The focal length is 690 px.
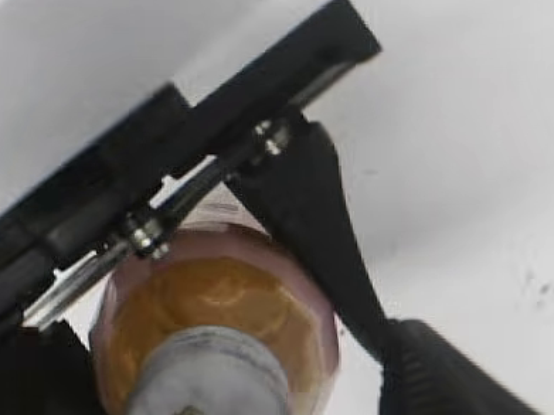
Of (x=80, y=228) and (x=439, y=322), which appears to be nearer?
(x=80, y=228)

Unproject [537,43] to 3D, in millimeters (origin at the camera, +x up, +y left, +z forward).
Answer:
(76, -121, 340)

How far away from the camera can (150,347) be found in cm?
14.6

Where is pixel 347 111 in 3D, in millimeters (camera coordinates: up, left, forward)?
(45, -33, 334)

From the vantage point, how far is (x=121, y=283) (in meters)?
0.160

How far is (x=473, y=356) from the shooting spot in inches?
13.46

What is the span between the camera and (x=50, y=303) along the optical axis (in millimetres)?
166

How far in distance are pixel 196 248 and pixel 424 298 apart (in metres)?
0.203

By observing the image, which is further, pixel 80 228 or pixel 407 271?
pixel 407 271

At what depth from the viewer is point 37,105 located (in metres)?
0.082

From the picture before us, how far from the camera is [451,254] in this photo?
0.340 m

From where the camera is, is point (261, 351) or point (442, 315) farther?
point (442, 315)

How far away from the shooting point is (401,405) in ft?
0.356

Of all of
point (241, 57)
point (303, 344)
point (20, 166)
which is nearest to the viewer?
point (20, 166)

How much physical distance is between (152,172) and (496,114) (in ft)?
0.784

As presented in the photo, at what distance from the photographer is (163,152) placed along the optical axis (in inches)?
5.68

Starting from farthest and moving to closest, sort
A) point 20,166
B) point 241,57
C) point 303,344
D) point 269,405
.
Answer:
point 241,57, point 303,344, point 269,405, point 20,166

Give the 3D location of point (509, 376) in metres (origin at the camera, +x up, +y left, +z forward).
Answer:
(-0.081, -0.111, 0.343)

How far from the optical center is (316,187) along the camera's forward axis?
16.3 centimetres

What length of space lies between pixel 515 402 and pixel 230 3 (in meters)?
0.063

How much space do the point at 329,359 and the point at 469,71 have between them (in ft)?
0.701

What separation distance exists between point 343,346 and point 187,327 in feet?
0.663
